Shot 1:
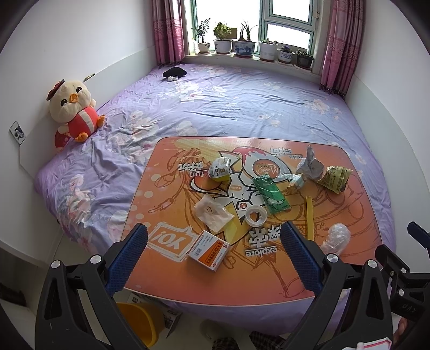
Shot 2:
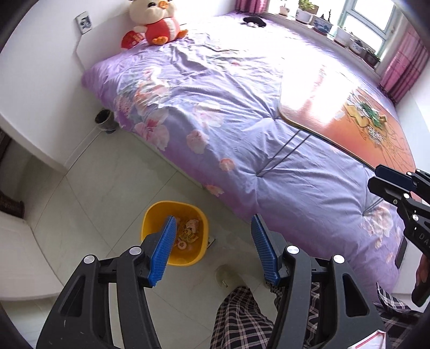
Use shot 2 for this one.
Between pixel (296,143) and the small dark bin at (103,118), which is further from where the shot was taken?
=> It's the small dark bin at (103,118).
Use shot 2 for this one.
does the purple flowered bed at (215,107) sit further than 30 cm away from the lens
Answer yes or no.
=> Yes.
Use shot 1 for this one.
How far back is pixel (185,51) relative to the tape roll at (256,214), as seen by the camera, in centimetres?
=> 120.8 cm behind.
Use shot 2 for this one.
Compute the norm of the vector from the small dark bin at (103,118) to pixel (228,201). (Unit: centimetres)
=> Around 116.4 cm, point to point.
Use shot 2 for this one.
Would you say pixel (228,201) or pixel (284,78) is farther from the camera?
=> Pixel (228,201) lies farther out.
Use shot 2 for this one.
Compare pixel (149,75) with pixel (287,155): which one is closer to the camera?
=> Pixel (287,155).
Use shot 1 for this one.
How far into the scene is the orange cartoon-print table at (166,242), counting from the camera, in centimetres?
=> About 26.1 cm from the camera.
